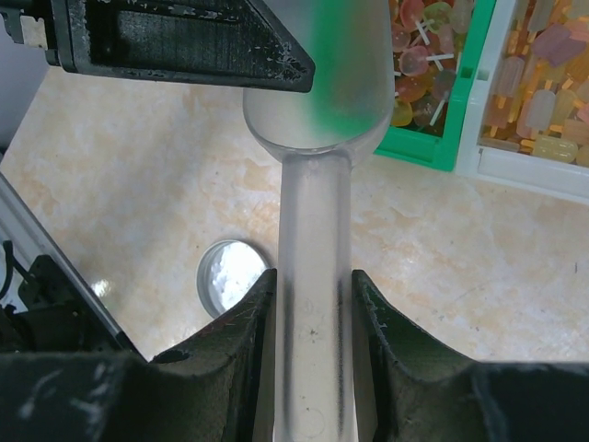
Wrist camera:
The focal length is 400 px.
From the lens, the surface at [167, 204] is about 0.441 m away.
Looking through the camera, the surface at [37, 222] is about 0.539 m away.
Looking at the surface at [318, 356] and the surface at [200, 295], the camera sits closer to the surface at [318, 356].
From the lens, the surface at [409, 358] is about 0.071 m away.
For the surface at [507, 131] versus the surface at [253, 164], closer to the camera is the surface at [507, 131].
